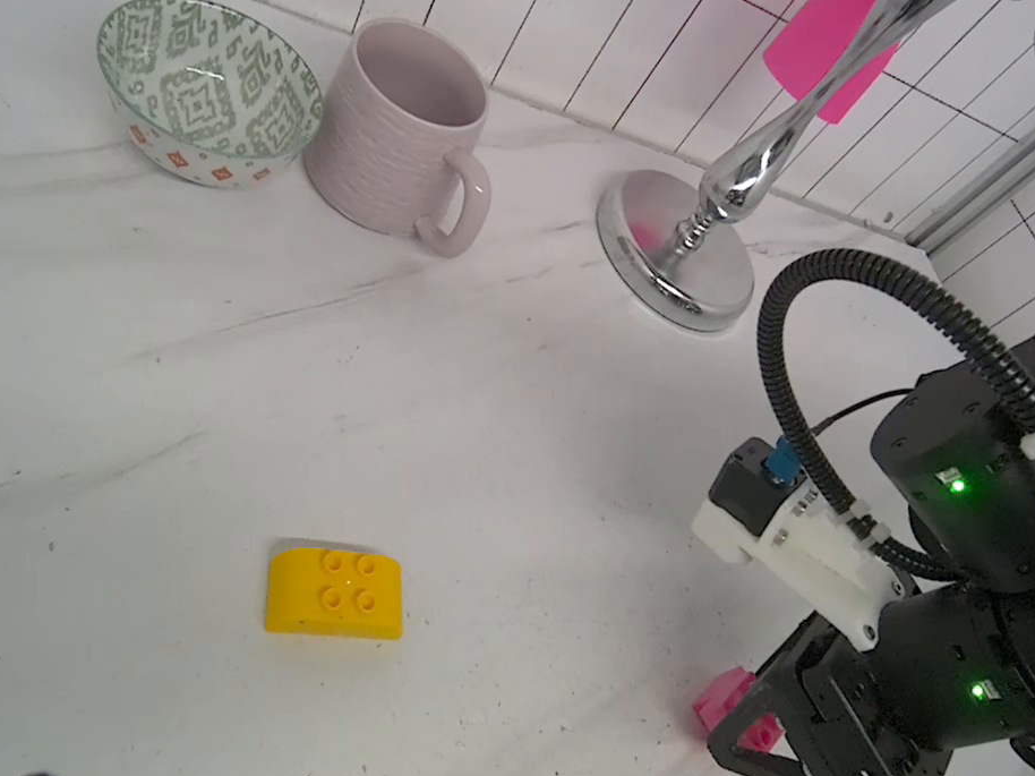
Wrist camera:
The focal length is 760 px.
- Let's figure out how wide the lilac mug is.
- 3.5 inches.
